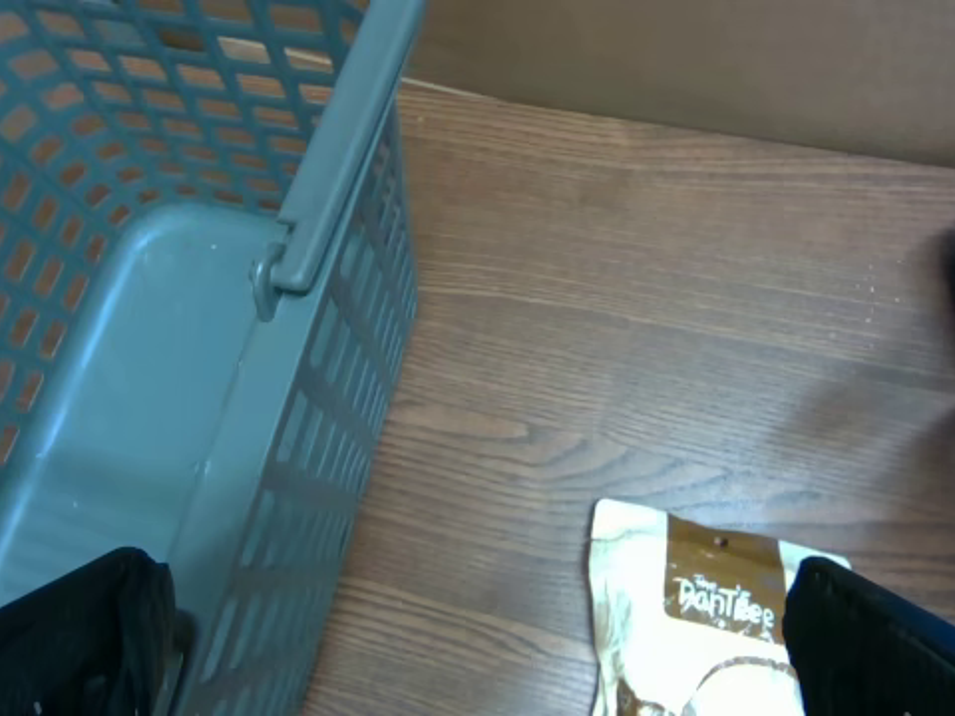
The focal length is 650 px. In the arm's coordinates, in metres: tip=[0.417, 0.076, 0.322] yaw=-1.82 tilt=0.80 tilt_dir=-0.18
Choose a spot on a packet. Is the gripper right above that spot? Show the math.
Packet: at (689, 579)
Where the gripper would land: (504, 588)
Offset right in the image ≈ 0.106 m
Offset up in the image ≈ 0.005 m
Image right, in the arm's axes = (cos(yaw), sin(yaw)) = (cos(-1.82), sin(-1.82)) = (-0.247, -0.969)
Image up, in the arm's axes = (-sin(yaw), cos(yaw)) = (0.969, -0.247)
Move = offset right × image right + offset up × image up = 0.106 × (-0.247, -0.969) + 0.005 × (0.969, -0.247) = (-0.021, -0.104) m
New position = tip + move = (0.417, 0.076) + (-0.021, -0.104) = (0.396, -0.028) m
Length of the move = √((-0.021)² + (-0.104)²) = 0.106 m
Lined up (within 0.02 m)? 0.106 ≥ 0.02, so no
